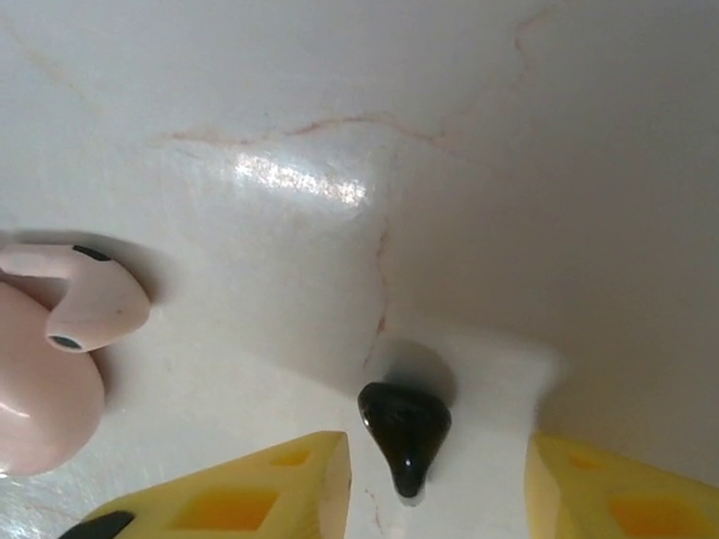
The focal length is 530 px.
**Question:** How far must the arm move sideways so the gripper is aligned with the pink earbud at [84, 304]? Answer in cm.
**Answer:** 6.2 centimetres left

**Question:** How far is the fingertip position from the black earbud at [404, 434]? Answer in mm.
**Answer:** ~10 millimetres

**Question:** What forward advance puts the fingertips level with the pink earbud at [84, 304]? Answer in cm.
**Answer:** ~0.9 centimetres

